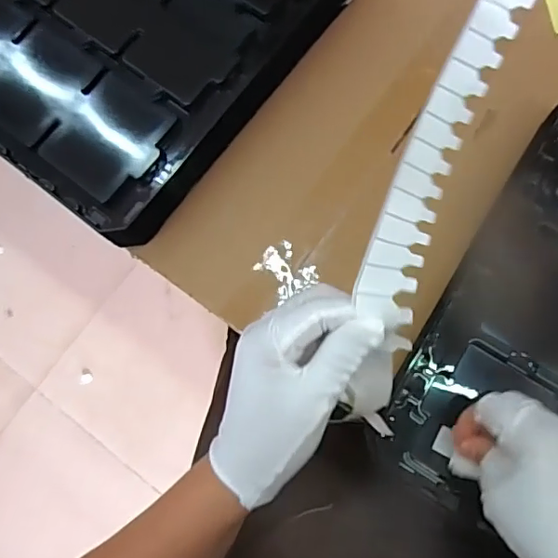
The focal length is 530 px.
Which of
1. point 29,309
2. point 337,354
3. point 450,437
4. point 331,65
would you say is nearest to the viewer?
point 337,354

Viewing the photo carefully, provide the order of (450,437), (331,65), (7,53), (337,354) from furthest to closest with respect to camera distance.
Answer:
1. (331,65)
2. (7,53)
3. (450,437)
4. (337,354)

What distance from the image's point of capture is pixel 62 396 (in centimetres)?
124.1

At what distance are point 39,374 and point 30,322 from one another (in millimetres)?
127

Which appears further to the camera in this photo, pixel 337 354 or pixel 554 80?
pixel 554 80

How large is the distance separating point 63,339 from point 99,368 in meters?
0.145

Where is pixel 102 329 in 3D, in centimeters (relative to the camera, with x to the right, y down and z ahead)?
(-39.3, 11.2, 121.8)

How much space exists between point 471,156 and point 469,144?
1.2cm

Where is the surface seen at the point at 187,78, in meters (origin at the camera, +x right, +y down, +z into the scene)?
(-0.077, -0.171, 0.453)

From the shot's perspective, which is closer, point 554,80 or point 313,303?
point 313,303

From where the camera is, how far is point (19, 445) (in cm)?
124.4

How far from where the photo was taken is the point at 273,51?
460mm

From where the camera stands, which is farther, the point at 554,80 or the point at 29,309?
the point at 29,309

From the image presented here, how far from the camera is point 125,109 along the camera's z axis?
444 mm

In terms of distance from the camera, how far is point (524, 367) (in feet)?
1.269

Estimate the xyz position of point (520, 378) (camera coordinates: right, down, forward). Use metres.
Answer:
(0.177, 0.073, 0.388)

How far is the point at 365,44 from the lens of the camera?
49.6 cm

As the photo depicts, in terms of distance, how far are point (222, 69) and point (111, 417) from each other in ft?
3.328

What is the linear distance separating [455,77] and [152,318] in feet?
3.298

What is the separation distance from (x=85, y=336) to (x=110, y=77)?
866mm

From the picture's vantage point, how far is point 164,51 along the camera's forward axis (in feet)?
1.494

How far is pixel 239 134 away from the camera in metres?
0.493

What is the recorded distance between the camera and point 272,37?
0.454 m
